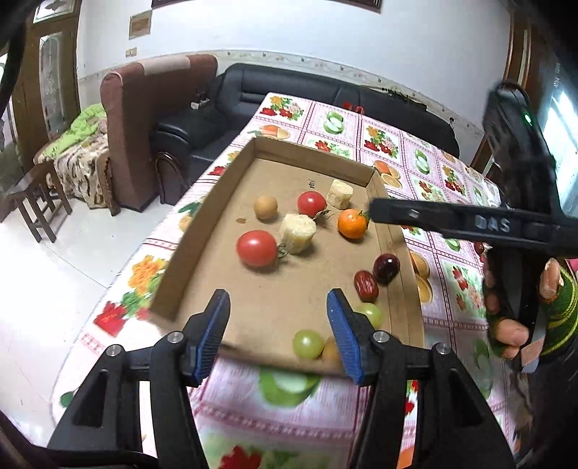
**Answer farther or closer: relative to the camera, which way must the tangerine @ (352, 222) move to reach the green grape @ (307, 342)?**
Closer

**Is the tangerine narrow enough to fit in a gripper that opens to 17 mm? (yes/no)**
No

**Which vertical direction in the image is the shallow cardboard tray @ (274, 303) from the tangerine? Answer up or down.**
Down

**Which way in the image, up or down, should the robot move the green grape to put it at the tangerine?**
Up

